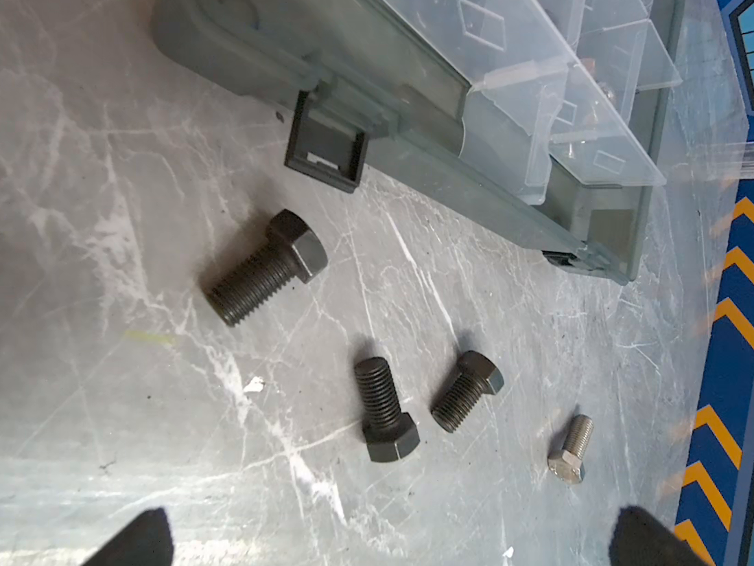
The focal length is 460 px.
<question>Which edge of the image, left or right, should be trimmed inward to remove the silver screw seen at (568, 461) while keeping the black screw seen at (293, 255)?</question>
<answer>right</answer>
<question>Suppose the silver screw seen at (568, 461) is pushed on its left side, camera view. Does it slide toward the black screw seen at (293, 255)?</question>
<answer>no</answer>
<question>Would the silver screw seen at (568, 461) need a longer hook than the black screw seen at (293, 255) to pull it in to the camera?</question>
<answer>yes</answer>
